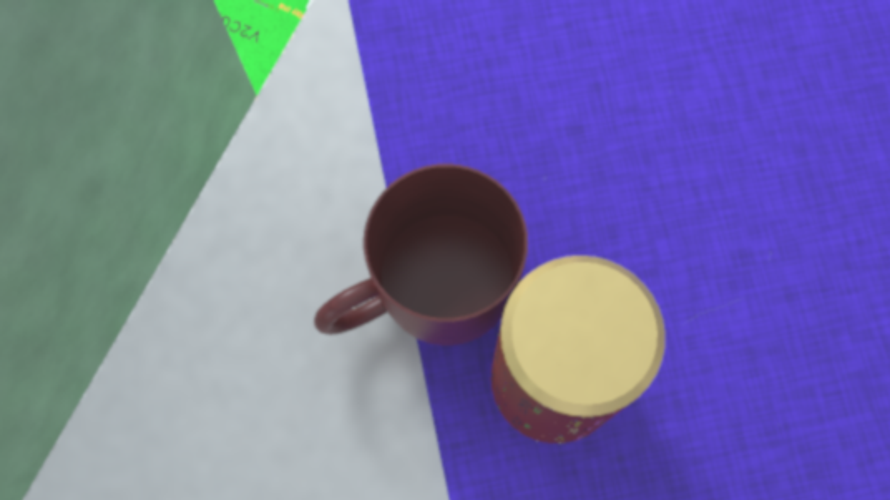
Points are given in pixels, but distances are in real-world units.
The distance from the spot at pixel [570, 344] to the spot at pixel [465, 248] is 14.6 cm.
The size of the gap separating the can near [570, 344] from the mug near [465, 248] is 0.7 cm.
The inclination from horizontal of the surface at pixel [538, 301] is 0 degrees.
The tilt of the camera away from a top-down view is 17 degrees.
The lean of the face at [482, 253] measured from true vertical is 90 degrees.
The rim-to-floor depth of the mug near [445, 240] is 6.4 cm.
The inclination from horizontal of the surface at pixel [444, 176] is 90 degrees.
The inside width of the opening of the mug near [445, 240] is 7.4 cm.
